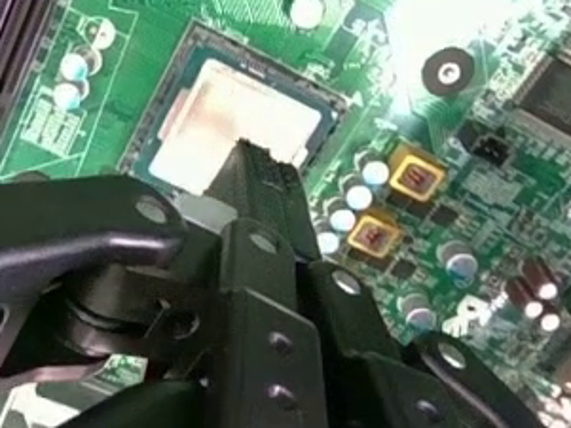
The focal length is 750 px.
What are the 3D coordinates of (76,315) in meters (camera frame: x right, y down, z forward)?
(-0.030, 0.015, 0.106)

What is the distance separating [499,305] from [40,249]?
0.514 feet

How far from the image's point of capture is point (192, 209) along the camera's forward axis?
0.130 m

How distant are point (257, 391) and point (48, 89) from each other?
12.0cm

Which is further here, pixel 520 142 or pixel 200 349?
pixel 520 142

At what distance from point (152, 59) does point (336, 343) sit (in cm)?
9.4

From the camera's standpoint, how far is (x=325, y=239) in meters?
0.193

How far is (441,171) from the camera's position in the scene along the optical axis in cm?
18.7

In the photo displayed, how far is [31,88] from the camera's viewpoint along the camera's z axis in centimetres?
17.6

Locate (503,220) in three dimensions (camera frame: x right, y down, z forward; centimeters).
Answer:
(5.7, 0.2, 20.4)

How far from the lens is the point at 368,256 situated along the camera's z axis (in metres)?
0.205

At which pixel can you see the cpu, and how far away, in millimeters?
(230, 120), 178 millimeters

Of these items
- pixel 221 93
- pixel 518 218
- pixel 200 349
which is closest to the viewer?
pixel 200 349

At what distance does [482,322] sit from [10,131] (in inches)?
5.49

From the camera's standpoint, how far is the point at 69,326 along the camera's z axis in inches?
4.19

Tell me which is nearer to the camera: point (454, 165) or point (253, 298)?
point (253, 298)

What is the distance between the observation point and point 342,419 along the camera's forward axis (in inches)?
3.94

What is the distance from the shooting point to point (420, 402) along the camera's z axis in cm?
9.6
